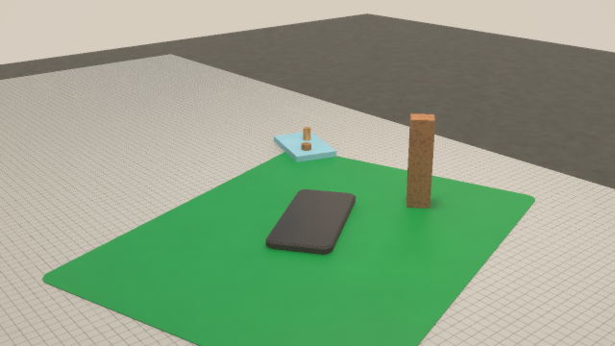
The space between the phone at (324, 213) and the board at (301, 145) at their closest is 111 mm.
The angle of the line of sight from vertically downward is 69 deg.
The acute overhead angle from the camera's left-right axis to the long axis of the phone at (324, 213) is 76 deg.
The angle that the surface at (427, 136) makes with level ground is 90 deg.
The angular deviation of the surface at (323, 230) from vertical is 90 deg.
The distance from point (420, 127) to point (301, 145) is 233 mm.
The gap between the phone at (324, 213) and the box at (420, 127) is 57 mm.
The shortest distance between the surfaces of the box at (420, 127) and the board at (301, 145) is 166 mm.
